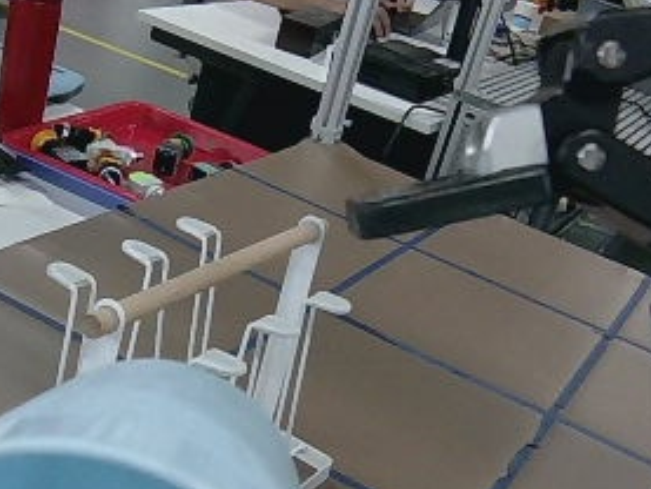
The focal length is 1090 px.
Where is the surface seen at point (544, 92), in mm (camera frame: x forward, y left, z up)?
(209, -41, 28)

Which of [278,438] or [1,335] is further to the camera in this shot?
[1,335]

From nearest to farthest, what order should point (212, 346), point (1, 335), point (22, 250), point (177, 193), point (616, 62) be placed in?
point (616, 62)
point (1, 335)
point (212, 346)
point (22, 250)
point (177, 193)

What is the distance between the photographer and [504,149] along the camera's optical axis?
20.4 centimetres

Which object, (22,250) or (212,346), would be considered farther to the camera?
(22,250)

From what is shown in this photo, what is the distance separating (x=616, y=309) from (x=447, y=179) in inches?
42.30

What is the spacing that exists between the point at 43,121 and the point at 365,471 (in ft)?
2.67

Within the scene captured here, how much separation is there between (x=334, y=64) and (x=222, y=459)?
1312 millimetres

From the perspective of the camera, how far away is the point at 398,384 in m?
0.94

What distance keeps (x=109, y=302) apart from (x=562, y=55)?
14.79 inches

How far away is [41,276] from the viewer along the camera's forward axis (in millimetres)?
934

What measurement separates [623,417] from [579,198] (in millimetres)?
836

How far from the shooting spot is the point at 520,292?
1.20m

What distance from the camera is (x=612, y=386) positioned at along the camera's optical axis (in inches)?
41.17

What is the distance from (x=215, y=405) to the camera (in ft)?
0.64

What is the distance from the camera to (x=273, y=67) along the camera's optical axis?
216.6 cm

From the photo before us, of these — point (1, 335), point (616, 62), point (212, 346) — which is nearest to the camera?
point (616, 62)

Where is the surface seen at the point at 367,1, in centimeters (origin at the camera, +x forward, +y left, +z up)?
(140.5, -5.3, 30.9)

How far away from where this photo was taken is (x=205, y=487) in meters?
0.14

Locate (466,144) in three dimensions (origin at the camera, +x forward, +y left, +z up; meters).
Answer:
(0.214, -0.027, 0.019)

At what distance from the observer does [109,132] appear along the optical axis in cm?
145.8

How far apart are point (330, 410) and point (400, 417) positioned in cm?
6.2
